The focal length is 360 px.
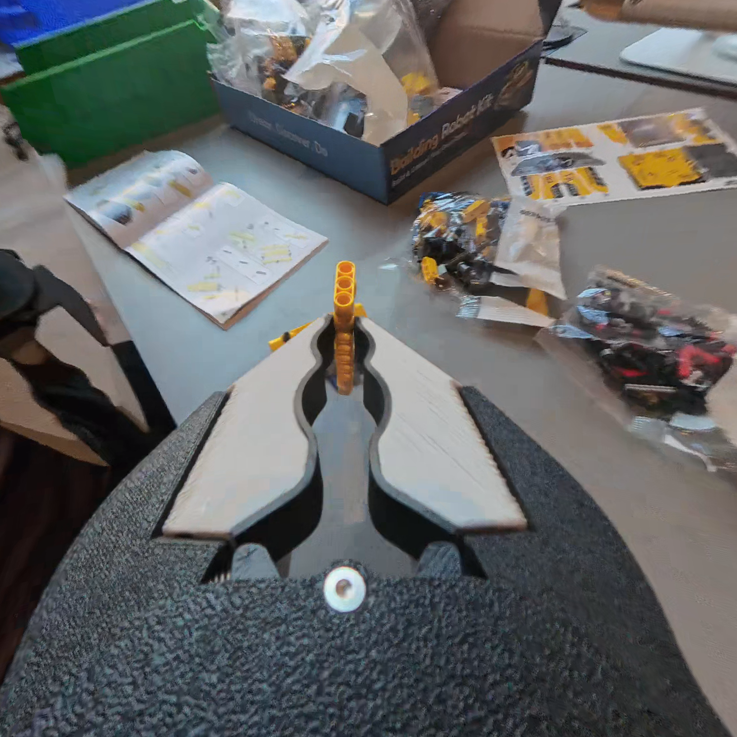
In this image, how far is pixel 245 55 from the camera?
15.22 inches

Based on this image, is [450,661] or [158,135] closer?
[450,661]

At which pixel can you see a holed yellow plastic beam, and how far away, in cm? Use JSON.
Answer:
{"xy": [344, 298], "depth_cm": 13.1}

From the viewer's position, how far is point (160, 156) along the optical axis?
41.6 cm

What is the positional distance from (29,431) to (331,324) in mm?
216

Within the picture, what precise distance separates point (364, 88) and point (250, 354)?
0.235 m

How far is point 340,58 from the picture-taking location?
28.2 centimetres

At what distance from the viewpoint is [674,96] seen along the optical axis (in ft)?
1.265

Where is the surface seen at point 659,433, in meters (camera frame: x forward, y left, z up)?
(0.201, -0.151, -0.033)

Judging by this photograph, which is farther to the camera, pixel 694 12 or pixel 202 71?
pixel 202 71

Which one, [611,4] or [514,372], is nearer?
[514,372]

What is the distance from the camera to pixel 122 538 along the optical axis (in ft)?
0.197

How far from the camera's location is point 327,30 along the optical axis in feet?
0.979

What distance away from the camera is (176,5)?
538 millimetres

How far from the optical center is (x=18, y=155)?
2294 mm

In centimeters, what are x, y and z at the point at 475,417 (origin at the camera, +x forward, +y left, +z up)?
(9.0, -2.5, -1.2)

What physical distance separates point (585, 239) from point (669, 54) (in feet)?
1.101

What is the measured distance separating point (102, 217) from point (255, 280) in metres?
0.196
